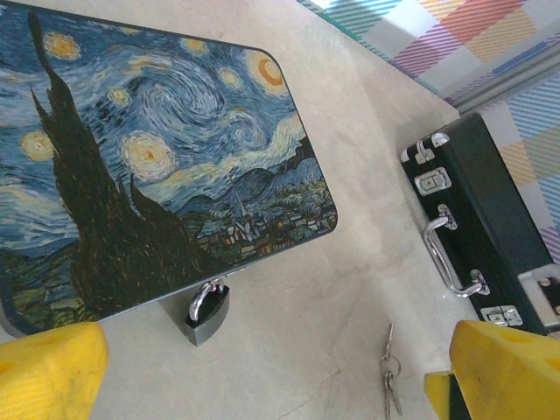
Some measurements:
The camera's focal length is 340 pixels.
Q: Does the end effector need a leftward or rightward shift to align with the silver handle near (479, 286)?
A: right
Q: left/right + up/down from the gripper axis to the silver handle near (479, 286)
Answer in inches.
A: 10.2 in to the right; 8.0 in down
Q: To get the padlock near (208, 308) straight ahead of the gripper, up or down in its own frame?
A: down
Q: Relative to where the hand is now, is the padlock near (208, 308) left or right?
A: left
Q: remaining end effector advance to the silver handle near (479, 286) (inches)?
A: 10.9 in
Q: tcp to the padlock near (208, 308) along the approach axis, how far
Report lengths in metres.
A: 0.082 m
